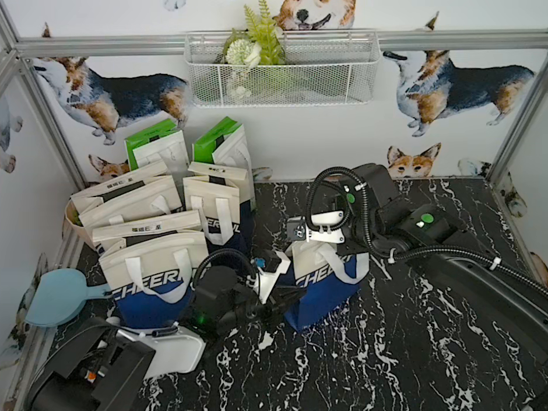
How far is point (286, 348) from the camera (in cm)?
92.6
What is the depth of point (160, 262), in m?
0.803
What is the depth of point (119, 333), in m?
0.530
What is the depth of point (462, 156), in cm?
122.9
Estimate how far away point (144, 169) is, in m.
0.894
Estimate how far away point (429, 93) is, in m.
1.076
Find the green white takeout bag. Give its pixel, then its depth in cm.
(163, 144), 96.5 cm
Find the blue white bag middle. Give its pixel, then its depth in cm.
(150, 268), 82.4 cm
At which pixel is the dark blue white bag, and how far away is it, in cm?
(211, 192), 86.7 cm
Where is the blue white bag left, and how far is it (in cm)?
(153, 192), 88.1 cm
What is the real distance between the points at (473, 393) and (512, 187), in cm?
61.8
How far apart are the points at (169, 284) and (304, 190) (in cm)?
52.0
